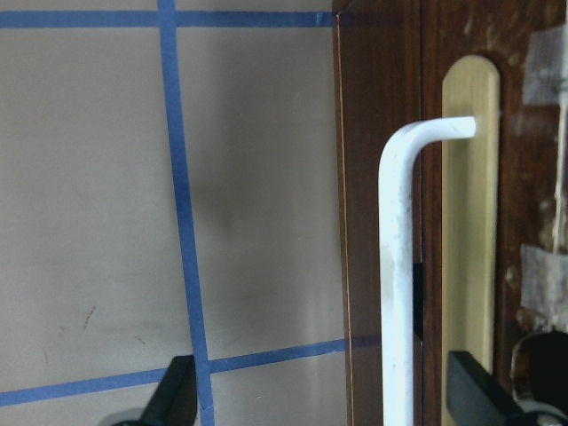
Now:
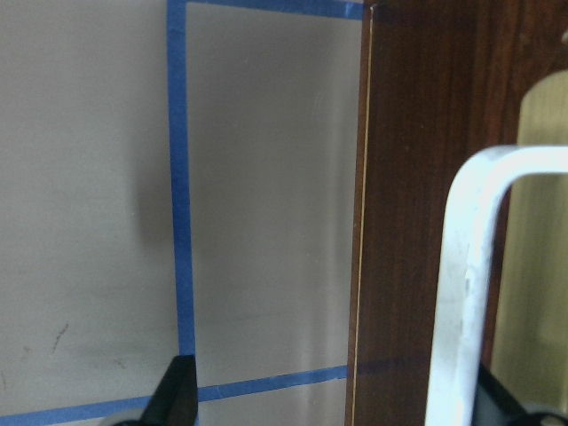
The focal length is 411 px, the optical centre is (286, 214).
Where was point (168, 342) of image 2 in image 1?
[180, 320]
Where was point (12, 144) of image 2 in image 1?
[41, 157]
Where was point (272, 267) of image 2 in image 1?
[268, 251]
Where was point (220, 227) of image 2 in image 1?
[218, 218]
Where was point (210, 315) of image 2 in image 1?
[215, 295]
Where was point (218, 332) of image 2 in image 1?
[224, 310]
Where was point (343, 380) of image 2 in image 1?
[342, 352]
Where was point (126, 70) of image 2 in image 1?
[129, 89]
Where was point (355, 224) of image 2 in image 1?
[340, 210]
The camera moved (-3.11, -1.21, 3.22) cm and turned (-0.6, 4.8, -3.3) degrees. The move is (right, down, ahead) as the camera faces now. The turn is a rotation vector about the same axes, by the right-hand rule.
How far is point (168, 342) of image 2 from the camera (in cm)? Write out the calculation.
In image 1: (180, 320)
Lens distortion: small
With the camera's turn undone = (180, 320) rotated by (0.6, -4.8, 3.3) degrees = (137, 311)
Shift in x = 137 - 168 = -31 px
Pixels from centre = 137 - 286 = -149 px
Depth = (focal length * move right - pixels from centre * move ahead) / shift = (411 * (-3.11) - (-149) * 3.22) / (-31) = (-1278.21 - (-479.78)) / (-31) = -798.43 / (-31) = 25.8 cm
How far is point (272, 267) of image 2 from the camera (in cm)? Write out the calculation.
In image 1: (268, 251)
Lens distortion: small
With the camera's turn undone = (268, 251) rotated by (0.6, -4.8, 3.3) degrees = (231, 245)
Shift in x = 231 - 272 = -41 px
Pixels from centre = 231 - 286 = -55 px
Depth = (focal length * move right - pixels from centre * move ahead) / shift = (411 * (-3.11) - (-55) * 3.22) / (-41) = (-1278.21 - (-177.1)) / (-41) = -1101.11 / (-41) = 26.9 cm
